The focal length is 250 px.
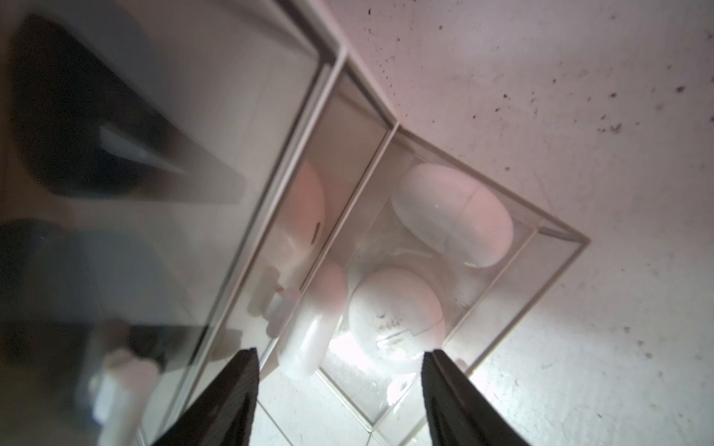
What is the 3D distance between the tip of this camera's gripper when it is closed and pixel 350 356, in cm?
7.7

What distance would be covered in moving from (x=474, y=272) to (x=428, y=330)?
0.124 feet

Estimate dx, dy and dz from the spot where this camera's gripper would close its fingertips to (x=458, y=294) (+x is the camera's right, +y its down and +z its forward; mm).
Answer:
(61, -14, 40)

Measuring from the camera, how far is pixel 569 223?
11.4cm

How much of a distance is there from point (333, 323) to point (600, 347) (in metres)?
0.123

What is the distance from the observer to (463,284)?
0.439 ft

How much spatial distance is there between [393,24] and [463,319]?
158 mm

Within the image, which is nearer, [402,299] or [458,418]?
[458,418]

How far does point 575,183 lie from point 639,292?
0.161ft

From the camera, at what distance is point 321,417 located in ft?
0.582

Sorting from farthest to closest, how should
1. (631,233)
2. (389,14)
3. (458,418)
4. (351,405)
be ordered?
(351,405)
(389,14)
(631,233)
(458,418)

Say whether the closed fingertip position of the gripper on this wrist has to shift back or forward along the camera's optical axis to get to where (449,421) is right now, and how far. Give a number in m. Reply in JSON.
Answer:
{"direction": "back", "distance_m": 0.019}

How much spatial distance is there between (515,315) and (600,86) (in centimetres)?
10.2

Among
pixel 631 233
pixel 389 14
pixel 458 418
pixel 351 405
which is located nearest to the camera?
pixel 458 418

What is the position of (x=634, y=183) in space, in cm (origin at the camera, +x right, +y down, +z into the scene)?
(12.1, -1.5, 10.4)

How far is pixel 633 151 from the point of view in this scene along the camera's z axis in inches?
4.08

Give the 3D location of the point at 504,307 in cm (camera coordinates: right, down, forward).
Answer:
(8.1, 4.0, 12.6)

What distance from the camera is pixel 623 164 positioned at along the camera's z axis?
0.344 feet

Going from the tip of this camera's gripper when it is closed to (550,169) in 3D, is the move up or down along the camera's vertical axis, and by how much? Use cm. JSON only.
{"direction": "up", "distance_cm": 7.4}

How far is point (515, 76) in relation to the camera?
0.389 ft

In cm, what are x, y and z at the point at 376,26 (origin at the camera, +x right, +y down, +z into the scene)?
(1.8, -10.6, 14.5)

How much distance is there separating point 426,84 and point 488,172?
0.055 meters

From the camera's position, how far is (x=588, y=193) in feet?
0.361

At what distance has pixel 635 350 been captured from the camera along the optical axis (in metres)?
0.107

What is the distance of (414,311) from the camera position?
0.124 m

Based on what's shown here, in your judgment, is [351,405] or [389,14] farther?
[351,405]

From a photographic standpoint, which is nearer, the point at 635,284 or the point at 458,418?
the point at 458,418
